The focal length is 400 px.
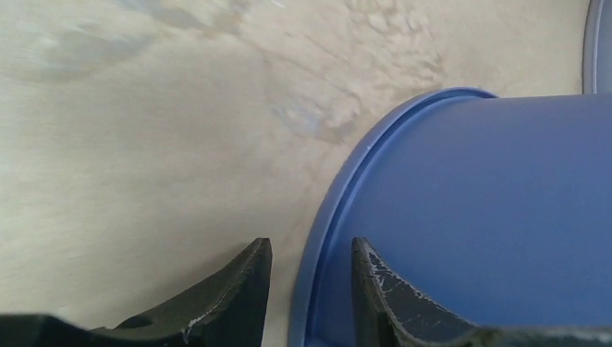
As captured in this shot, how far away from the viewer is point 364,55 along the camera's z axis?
0.604 feet

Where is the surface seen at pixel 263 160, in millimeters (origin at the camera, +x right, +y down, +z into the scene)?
(-16, -5, 156)

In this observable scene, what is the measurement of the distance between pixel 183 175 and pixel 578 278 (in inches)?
5.03

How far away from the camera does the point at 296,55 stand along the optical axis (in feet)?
0.53

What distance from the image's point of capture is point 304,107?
0.17 m

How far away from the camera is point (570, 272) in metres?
0.11

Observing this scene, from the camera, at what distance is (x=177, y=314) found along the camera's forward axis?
0.263ft

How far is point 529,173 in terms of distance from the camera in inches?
5.39

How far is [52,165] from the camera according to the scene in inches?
4.60

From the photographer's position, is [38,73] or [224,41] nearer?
[38,73]

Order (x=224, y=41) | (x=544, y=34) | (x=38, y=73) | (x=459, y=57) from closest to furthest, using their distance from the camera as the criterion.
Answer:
(x=38, y=73), (x=224, y=41), (x=459, y=57), (x=544, y=34)

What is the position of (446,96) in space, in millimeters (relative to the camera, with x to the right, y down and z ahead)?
(76, -41, 211)

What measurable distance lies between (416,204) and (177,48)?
0.343 ft

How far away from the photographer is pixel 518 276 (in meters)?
0.12

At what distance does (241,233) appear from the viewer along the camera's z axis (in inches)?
5.98

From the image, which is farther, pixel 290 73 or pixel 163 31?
pixel 290 73

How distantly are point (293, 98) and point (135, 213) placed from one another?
7.3 cm

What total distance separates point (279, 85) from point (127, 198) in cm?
6.9

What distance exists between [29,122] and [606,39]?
41.8 cm

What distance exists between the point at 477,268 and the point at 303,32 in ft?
0.37

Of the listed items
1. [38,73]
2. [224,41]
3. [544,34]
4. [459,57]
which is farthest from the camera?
[544,34]

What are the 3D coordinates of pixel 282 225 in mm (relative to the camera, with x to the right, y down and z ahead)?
(-9, 21, 162)

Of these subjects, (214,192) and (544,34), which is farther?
(544,34)
